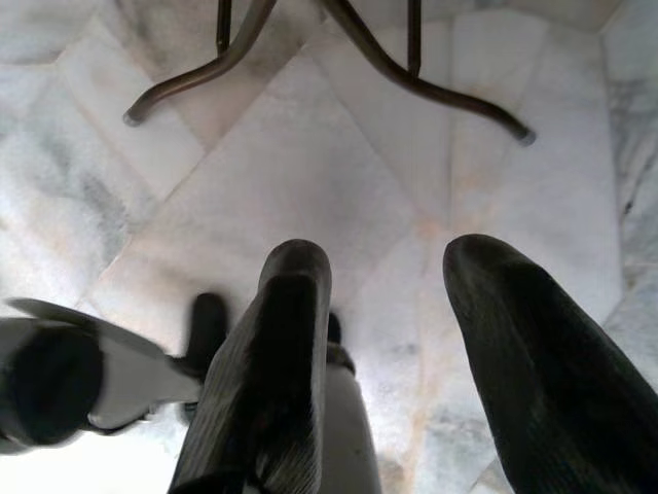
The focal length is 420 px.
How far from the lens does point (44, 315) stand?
31.9 cm

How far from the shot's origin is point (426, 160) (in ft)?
2.092

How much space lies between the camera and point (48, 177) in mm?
660

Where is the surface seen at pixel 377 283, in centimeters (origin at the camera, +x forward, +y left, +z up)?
(62.5, -7.2, -6.0)

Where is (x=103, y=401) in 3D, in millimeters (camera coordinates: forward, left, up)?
(329, 178, -125)

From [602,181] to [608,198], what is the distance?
2.6 centimetres

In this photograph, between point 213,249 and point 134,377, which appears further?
point 213,249

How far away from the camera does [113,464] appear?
0.619 m

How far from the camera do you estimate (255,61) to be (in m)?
0.664

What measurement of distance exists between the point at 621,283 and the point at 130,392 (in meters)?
0.661

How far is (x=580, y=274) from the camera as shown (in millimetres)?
619

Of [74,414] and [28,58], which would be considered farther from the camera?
[28,58]

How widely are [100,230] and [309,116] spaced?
0.371 m

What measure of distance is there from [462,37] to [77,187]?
64.7 centimetres

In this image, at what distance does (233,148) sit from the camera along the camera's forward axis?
651mm

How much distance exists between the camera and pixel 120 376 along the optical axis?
0.348m

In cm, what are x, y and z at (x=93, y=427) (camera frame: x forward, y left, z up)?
(32.0, 18.1, -14.1)

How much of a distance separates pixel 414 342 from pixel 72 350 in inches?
17.67

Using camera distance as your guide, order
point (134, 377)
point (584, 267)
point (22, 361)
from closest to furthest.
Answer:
point (22, 361) < point (134, 377) < point (584, 267)

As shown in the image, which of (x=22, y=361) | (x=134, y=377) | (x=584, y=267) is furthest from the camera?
(x=584, y=267)

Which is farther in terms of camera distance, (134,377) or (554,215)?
(554,215)

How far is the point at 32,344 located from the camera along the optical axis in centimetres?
27.7

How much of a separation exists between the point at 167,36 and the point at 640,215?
0.788 m
